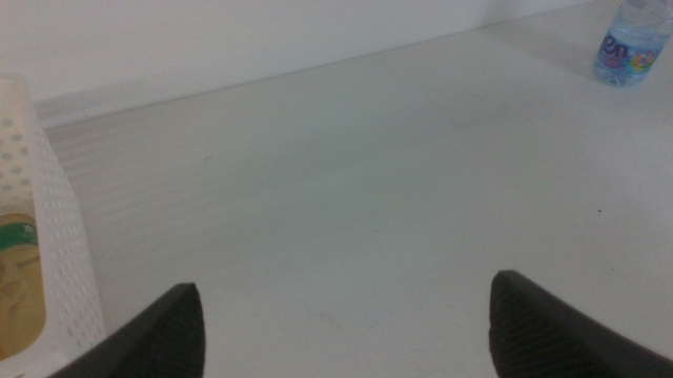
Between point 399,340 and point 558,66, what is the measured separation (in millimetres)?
443

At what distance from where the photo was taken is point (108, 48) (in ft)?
1.737

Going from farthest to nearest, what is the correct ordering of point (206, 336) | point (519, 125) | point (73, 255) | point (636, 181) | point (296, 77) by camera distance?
point (296, 77) > point (519, 125) > point (636, 181) > point (206, 336) > point (73, 255)

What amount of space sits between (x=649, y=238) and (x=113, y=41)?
1.902 ft

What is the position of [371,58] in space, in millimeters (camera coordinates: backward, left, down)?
(-651, -49, -179)

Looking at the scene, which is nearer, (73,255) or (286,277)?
(73,255)

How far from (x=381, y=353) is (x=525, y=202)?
215mm

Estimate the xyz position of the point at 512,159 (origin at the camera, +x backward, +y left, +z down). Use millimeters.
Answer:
(-513, -189, -32)

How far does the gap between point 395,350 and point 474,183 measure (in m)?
0.200

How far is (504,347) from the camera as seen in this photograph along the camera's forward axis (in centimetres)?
11.1

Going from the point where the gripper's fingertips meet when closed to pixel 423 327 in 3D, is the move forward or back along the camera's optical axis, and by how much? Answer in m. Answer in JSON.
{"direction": "forward", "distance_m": 0.269}

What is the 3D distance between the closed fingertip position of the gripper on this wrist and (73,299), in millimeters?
260

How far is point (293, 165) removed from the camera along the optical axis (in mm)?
512

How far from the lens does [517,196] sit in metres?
0.478

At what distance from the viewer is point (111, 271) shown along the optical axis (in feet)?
1.397

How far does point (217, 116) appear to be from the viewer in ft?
1.865

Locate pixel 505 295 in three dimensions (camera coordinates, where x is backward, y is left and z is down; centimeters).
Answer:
(-10.9, -3.8, 2.4)

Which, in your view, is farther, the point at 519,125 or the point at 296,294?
the point at 519,125

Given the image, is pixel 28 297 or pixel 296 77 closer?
pixel 28 297

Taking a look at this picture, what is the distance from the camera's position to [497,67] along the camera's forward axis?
0.626 meters

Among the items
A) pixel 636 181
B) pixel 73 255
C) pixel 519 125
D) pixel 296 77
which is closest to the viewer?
pixel 73 255

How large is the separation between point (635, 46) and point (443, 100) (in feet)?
0.747

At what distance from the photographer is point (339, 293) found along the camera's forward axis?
40.9 centimetres

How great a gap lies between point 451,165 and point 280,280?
22.2cm

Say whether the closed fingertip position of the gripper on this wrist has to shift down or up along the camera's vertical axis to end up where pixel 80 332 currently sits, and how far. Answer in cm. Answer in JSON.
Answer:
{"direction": "down", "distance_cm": 5.9}

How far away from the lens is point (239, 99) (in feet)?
1.935

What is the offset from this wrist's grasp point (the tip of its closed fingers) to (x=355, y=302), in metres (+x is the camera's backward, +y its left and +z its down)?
(-0.283, -0.013, 0.066)
